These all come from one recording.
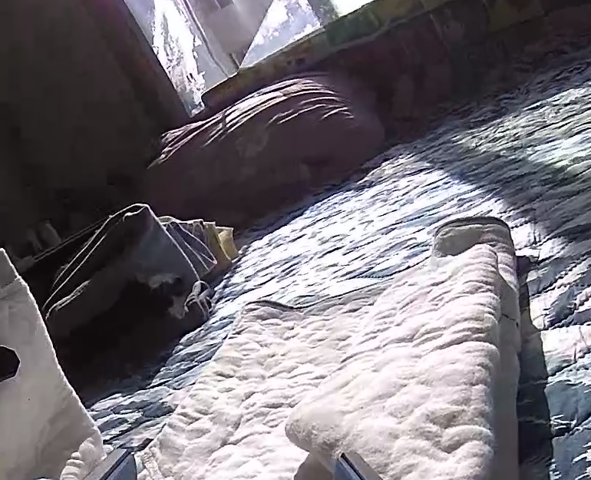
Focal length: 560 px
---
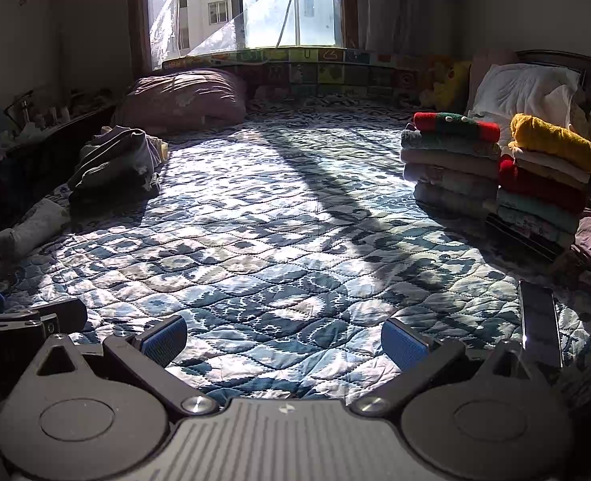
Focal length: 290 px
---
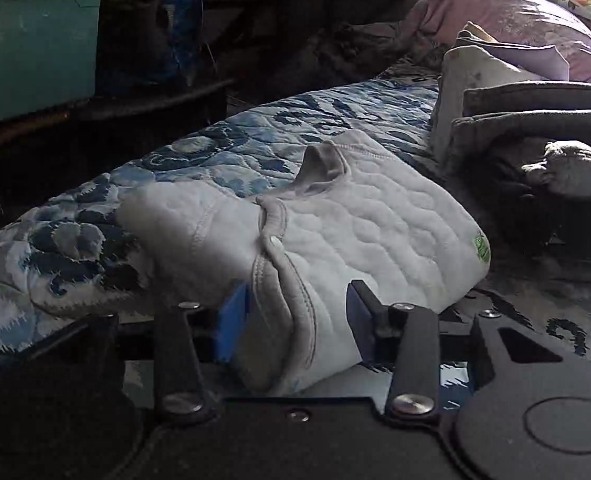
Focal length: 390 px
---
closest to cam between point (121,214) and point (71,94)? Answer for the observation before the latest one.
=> Between point (121,214) and point (71,94), the one closer to the camera is point (121,214).
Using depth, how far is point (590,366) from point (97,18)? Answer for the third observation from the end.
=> The distance of point (590,366) from point (97,18) is about 2.23 m.
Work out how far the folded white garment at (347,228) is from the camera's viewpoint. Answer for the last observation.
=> The distance from the camera to the folded white garment at (347,228) is 0.24 m.
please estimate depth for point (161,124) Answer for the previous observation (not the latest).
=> Seen from the camera, point (161,124) lies at a depth of 1.28 m.
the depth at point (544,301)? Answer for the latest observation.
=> The z-distance from the camera to point (544,301) is 0.26 m.
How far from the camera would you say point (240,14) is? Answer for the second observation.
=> Point (240,14) appears at a camera distance of 1.47 m.
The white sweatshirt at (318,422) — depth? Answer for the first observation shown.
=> The z-distance from the camera to the white sweatshirt at (318,422) is 0.24 m.
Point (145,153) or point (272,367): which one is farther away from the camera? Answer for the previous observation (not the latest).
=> Of point (145,153) and point (272,367), the more distant from the viewpoint is point (145,153).
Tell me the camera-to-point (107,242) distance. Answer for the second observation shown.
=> Point (107,242) has a depth from the camera of 0.51 m.
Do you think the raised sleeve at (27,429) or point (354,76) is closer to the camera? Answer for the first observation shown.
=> Comparing the raised sleeve at (27,429) with point (354,76), the nearer to the camera is the raised sleeve at (27,429).
